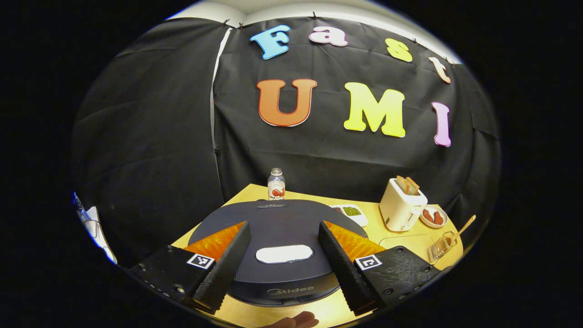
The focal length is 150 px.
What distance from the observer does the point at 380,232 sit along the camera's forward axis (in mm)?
369

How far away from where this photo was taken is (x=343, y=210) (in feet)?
1.668

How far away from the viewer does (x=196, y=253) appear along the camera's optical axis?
68 millimetres

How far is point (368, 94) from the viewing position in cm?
53.5

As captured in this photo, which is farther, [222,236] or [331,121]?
[331,121]

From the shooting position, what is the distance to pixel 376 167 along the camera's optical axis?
0.595 meters

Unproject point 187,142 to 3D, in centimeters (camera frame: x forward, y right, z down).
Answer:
(62.0, -54.1, -13.4)

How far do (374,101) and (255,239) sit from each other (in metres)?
0.727

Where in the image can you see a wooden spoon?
(463, 228)

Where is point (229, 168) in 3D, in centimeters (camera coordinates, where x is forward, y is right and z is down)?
(80.5, -35.7, 2.4)

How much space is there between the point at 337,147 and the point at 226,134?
1.935ft

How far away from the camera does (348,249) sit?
0.086 meters

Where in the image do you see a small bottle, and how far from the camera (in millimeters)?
[276,184], 499 millimeters

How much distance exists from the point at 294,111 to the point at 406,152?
0.590 metres

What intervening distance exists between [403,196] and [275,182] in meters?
0.438

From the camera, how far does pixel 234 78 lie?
63.1cm

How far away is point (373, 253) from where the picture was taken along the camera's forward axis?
7.3cm

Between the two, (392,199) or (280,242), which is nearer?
(280,242)

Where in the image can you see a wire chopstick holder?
[441,247]

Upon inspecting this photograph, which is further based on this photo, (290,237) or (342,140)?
(342,140)
